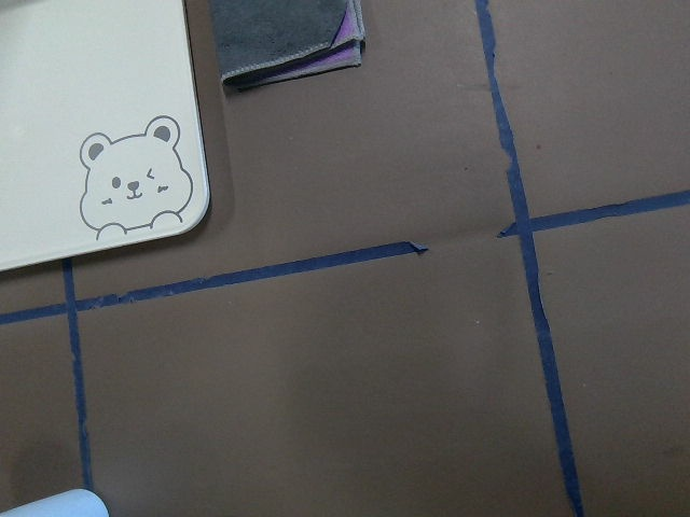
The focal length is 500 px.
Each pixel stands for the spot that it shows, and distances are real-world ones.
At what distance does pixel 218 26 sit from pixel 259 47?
44 millimetres

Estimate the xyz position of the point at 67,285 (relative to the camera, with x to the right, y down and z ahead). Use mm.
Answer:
(-254, 27, 454)

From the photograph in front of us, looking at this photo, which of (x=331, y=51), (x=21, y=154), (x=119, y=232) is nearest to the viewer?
(x=331, y=51)

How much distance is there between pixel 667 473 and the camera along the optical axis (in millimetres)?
343

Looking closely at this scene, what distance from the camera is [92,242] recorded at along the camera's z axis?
0.450m

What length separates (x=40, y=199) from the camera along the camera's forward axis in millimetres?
466

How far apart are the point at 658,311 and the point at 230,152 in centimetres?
35.4

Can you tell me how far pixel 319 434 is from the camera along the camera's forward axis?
396 mm

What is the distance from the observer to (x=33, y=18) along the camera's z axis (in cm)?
48.5

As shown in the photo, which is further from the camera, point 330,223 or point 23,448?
point 23,448

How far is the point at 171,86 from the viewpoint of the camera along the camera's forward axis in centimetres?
44.5

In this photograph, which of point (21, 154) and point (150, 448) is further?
point (21, 154)

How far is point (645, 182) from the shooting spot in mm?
359

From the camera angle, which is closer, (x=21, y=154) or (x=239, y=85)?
(x=239, y=85)

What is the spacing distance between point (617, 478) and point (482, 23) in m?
0.353

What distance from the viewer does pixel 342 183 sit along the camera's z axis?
1.335 feet

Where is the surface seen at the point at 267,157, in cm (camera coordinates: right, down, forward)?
(-6.6, -8.4, 42.2)

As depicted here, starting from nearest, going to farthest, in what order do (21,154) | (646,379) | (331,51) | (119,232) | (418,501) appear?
(646,379) → (418,501) → (331,51) → (119,232) → (21,154)

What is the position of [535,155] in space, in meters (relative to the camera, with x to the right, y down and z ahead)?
(0.143, -0.077, 0.377)

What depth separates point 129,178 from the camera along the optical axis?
0.447 meters

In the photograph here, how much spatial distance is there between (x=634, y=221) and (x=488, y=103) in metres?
0.137

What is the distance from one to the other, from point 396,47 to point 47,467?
475mm

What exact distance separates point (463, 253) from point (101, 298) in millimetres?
317
